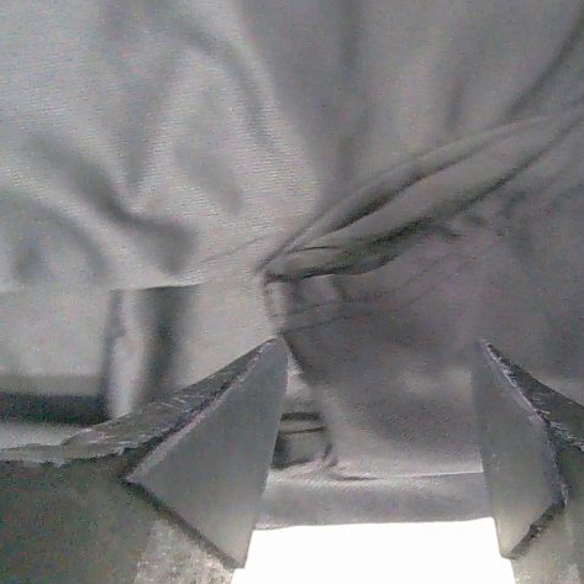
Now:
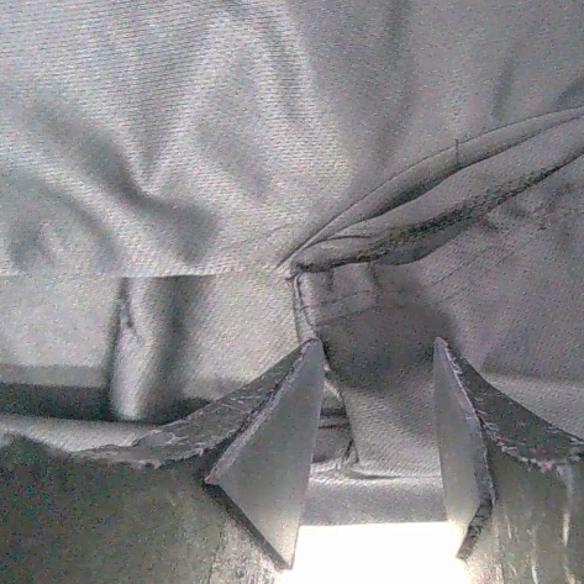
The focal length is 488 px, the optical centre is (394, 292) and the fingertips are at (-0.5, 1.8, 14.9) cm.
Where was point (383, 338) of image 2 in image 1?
[352, 343]
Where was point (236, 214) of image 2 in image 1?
[213, 228]
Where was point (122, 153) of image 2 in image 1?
[109, 176]
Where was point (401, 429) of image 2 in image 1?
[376, 430]
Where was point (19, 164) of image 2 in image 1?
[16, 189]
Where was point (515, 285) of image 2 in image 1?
[477, 289]
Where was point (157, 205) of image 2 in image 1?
[141, 222]
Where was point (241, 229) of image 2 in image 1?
[218, 242]
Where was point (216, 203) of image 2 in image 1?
[195, 218]
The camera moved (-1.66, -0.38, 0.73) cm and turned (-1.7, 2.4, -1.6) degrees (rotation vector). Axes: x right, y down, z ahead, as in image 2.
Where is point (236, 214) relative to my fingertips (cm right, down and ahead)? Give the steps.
Match in image 1: (213, 228)
Lens distortion: small
With the camera's turn undone = (213, 228) rotated by (1.7, -2.4, 1.6) degrees = (191, 207)
Shift in x = 191 − 236 = -45 px
Pixels from centre = 191 − 394 = -203 px
Depth = (focal length × move right − pixels from centre × move ahead) ÷ shift = (488 × (-1.66) − (-203) × 0.73) ÷ (-45) = (-810.08 − (-148.19)) ÷ (-45) = -661.89 ÷ (-45) = 14.7 cm
Right of the camera = (x − centre x) × depth ÷ focal length = (236 − 394) × 14.7 ÷ 488 = -4.8 cm
Down from the camera = (y − centre y) × depth ÷ focal length = (214 − 292) × 14.7 ÷ 488 = -2.3 cm
Offset = (right, down, depth) − fingertips = (-4.8, -2.3, 14.7) − (-0.5, 1.8, 14.9) = (-4.3, -4.1, -0.2) cm
Between the fingers? no
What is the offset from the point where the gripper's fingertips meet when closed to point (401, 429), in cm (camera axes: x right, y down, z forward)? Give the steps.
Match in image 1: (376, 430)
Lens distortion: small
With the camera's turn undone = (376, 430) rotated by (1.7, -2.4, 1.6) degrees = (352, 414)
Shift in x = 352 − 401 = -49 px
Pixels from centre = 352 − 394 = -42 px
Depth = (focal length × move right − pixels from centre × move ahead) ÷ shift = (488 × (-1.66) − (-42) × 0.73) ÷ (-49) = (-810.08 − (-30.66)) ÷ (-49) = -779.42 ÷ (-49) = 15.9 cm
Right of the camera = (x − centre x) × depth ÷ focal length = (401 − 394) × 15.9 ÷ 488 = 0.2 cm
Down from the camera = (y − centre y) × depth ÷ focal length = (429 − 292) × 15.9 ÷ 488 = 4.5 cm
Offset = (right, down, depth) − fingertips = (0.2, 4.5, 15.9) − (-0.5, 1.8, 14.9) = (0.7, 2.7, 1.0) cm
Between the fingers? no
